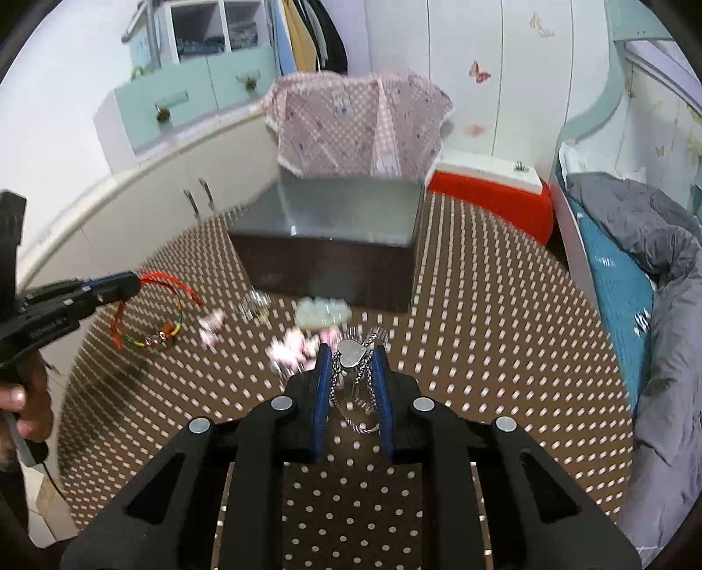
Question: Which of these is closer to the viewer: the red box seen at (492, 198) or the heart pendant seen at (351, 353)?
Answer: The heart pendant.

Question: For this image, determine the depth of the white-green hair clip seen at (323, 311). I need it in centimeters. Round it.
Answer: 20 cm.

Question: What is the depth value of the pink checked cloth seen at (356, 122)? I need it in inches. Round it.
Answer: 32 in.

